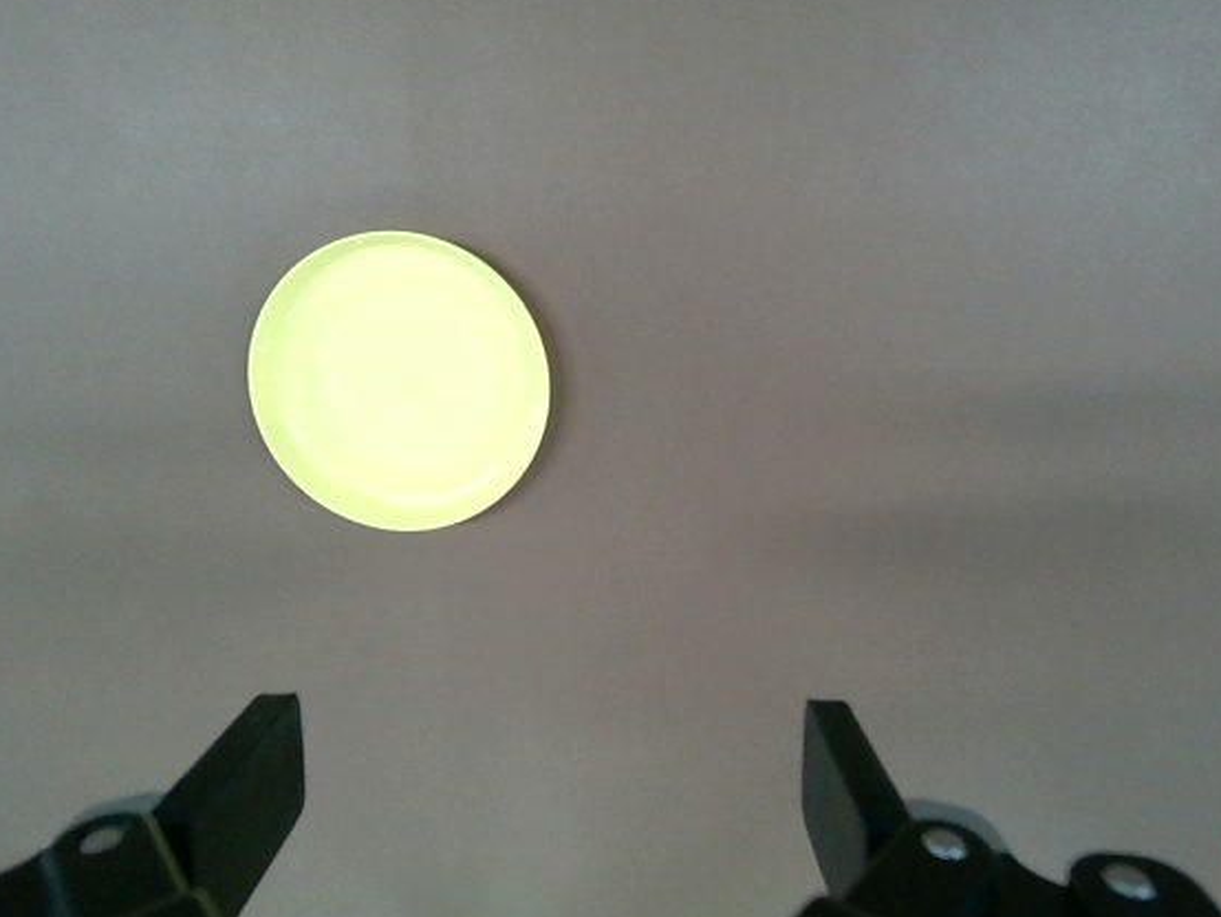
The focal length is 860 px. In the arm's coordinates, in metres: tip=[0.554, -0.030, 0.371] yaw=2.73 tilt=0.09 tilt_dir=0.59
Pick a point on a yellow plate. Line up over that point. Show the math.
Yellow plate: pixel (400, 364)
Where the gripper would land: (622, 394)
Gap right in the image ≈ -0.137 m
Gap up in the image ≈ 0.020 m
Image right, in the arm's axes = (cos(yaw), sin(yaw)) = (cos(2.73), sin(2.73)) = (-0.916, 0.400)
Image up, in the arm's axes = (-sin(yaw), cos(yaw)) = (-0.400, -0.916)
Move = gap right × image right + gap up × image up = -0.137 × (-0.916, 0.400) + 0.020 × (-0.400, -0.916) = (0.117, -0.073) m
Target = tip + move = (0.554, -0.030) + (0.117, -0.073) = (0.671, -0.103) m
Length of the move = √(0.117² + (-0.073)²) = 0.138 m
Lined up before moving (within 0.02 m)? 0.138 ≥ 0.02, so no
